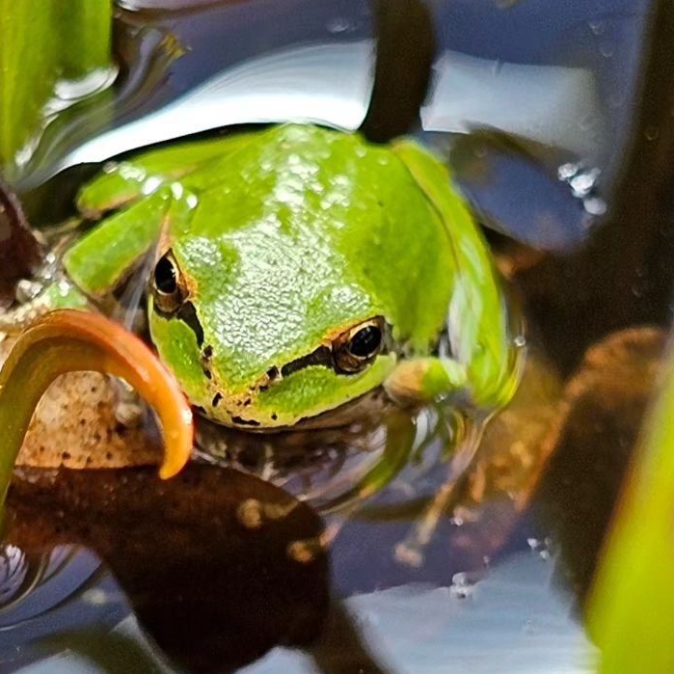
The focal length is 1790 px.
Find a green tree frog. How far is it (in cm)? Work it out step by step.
Location: (300, 274)
Edge pixels: (79, 207), (508, 328)
Span in pixels = √((508 − 79)² + (328 − 207)²) = 446 px
Actual span ≈ 3.1 cm
Depth = focal length × actual span / span in pixels = 1790 × 3.1 / 446 = 12.4 cm
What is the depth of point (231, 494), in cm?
11.9
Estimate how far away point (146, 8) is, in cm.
13.6
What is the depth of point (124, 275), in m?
0.132
